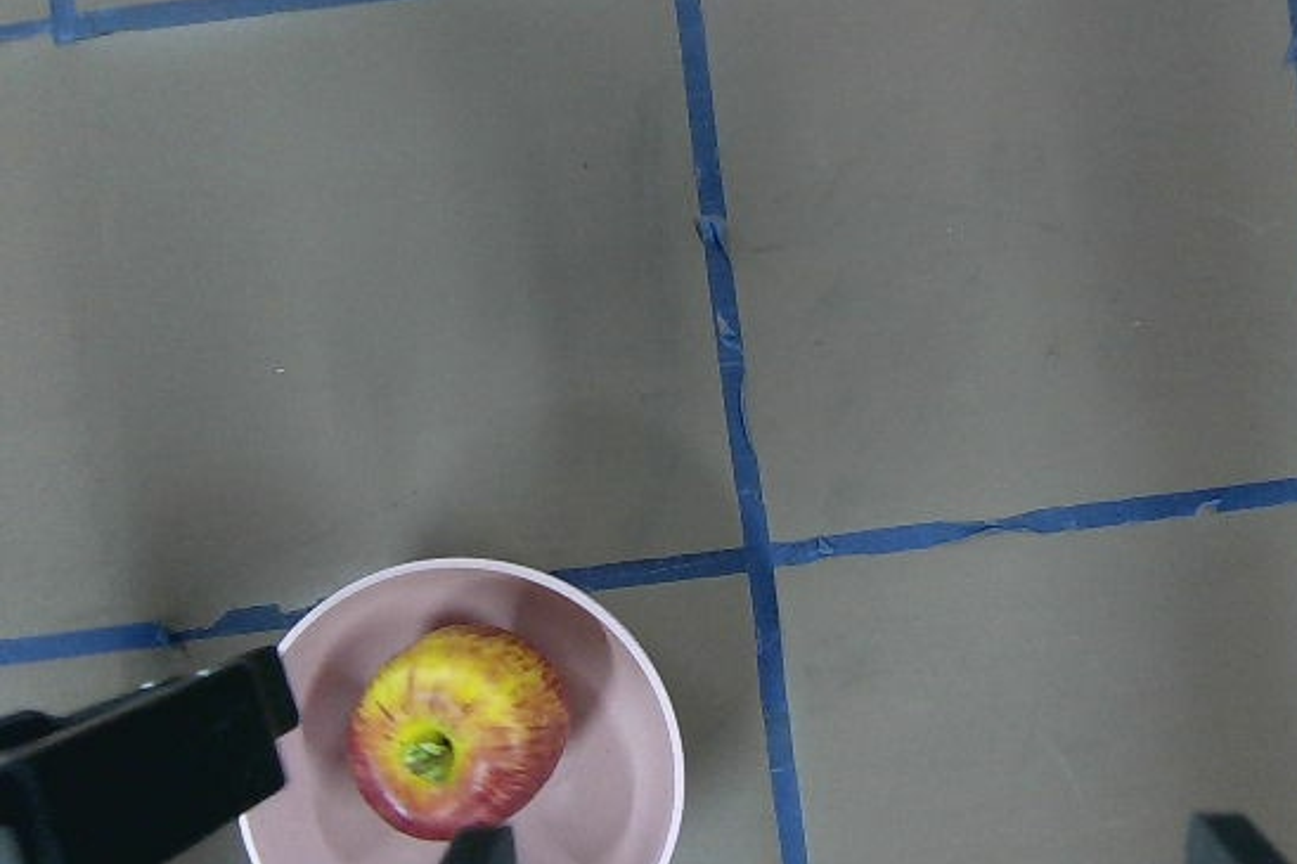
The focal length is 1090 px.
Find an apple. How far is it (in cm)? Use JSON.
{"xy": [460, 720], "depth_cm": 36.3}
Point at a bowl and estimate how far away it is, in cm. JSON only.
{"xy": [597, 834], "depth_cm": 43.0}
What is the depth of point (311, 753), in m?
0.393
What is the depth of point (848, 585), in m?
0.431
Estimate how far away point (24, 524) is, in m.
0.429
